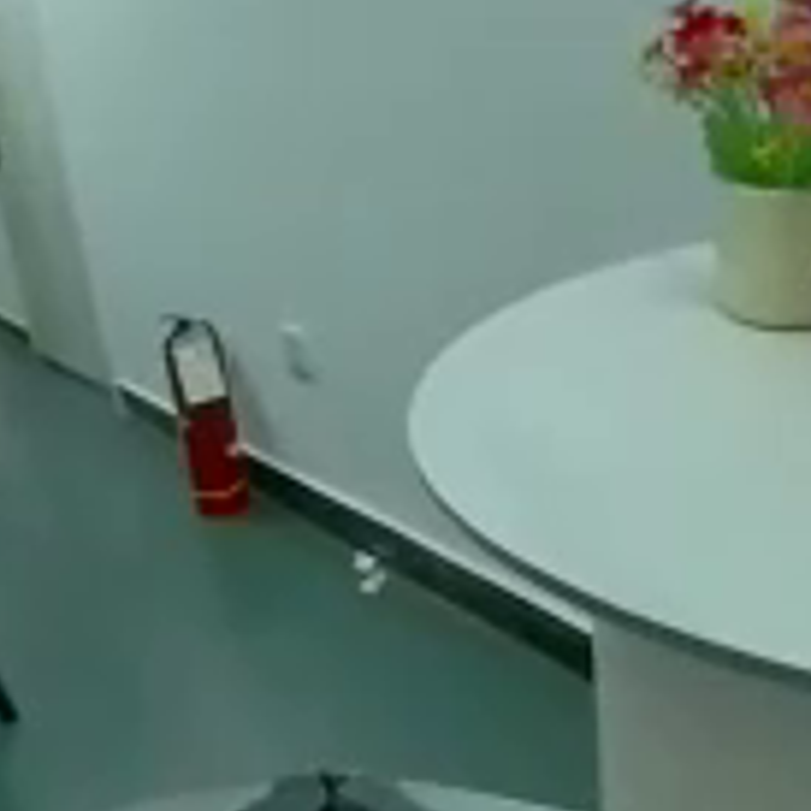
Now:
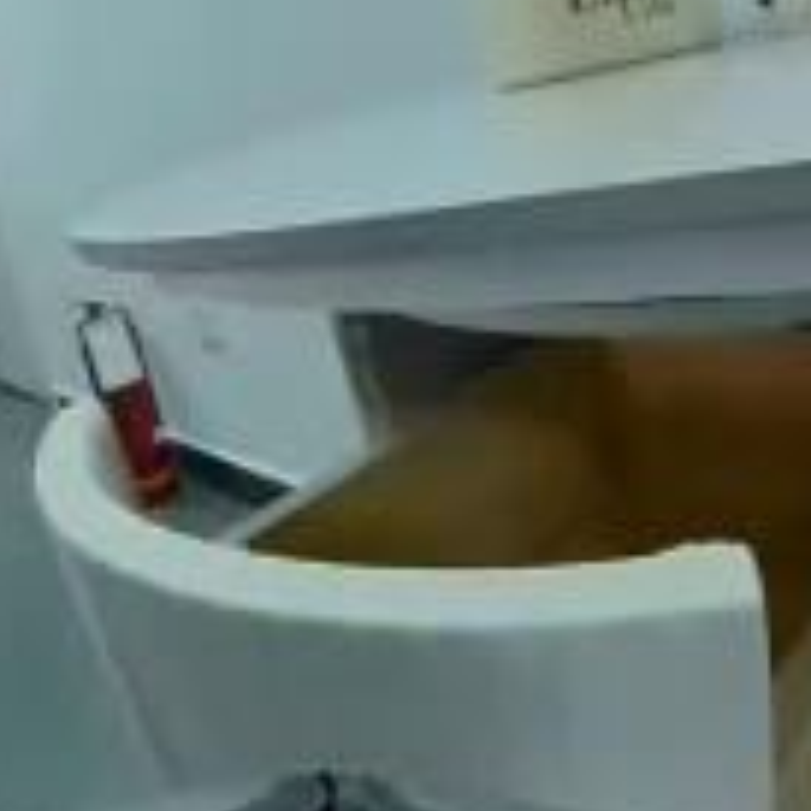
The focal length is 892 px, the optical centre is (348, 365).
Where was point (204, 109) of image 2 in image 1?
[322, 156]
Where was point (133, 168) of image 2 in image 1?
[234, 195]
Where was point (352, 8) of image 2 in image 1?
[496, 96]
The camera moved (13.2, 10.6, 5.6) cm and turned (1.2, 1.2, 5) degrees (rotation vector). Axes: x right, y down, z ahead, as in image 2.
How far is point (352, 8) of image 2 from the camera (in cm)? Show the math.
Same point in image 1: (496, 96)
Lens distortion: too large to triangulate
Depth by eye ≈ 106.0 cm
